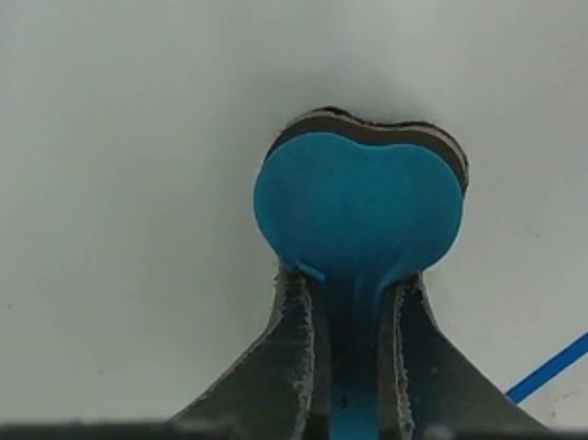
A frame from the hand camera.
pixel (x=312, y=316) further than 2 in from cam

yep

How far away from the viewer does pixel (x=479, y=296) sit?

That's 0.219 m.

